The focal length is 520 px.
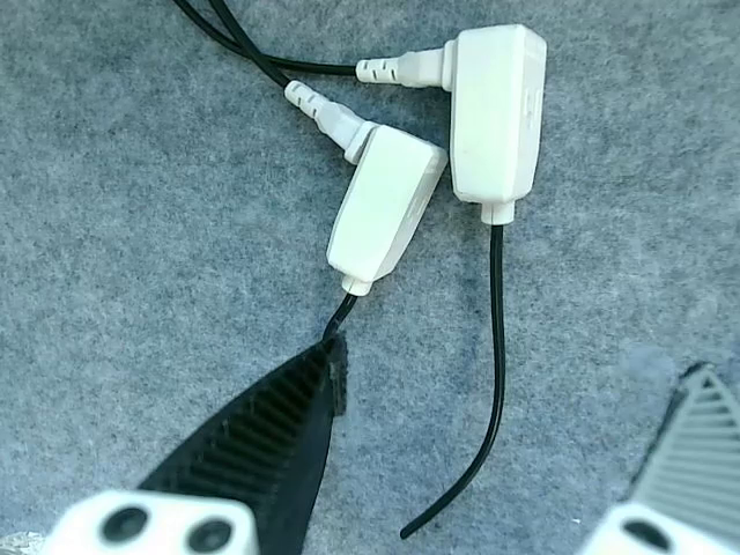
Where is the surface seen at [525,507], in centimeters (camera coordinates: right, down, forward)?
(6.2, 8.8, 20.5)

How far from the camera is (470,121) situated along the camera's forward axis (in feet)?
0.493

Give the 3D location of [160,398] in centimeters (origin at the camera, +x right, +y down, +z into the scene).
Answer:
(-9.5, 5.4, 24.3)

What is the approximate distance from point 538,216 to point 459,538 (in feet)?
0.433

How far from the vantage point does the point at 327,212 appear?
0.699ft

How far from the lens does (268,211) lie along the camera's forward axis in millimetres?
219

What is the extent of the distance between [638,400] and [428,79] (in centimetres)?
13.5

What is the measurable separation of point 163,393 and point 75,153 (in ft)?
0.382

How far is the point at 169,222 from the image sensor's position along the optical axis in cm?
23.1

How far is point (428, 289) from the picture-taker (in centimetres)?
20.5

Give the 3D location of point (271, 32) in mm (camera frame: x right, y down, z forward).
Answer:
(-38, -99, 210)

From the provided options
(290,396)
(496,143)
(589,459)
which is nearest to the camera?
(290,396)

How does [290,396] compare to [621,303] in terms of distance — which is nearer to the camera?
[290,396]

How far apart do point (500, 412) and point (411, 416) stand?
0.038 meters

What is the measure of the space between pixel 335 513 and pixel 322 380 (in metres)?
0.134

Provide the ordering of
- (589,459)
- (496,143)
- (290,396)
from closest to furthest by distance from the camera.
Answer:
1. (290,396)
2. (496,143)
3. (589,459)

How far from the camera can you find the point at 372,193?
0.175 metres

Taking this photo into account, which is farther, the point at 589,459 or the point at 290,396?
the point at 589,459

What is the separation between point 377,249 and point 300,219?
0.052 meters

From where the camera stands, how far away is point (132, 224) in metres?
0.236

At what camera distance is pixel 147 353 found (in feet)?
0.793

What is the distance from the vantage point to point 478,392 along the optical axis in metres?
0.205

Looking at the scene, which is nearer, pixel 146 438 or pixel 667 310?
pixel 667 310
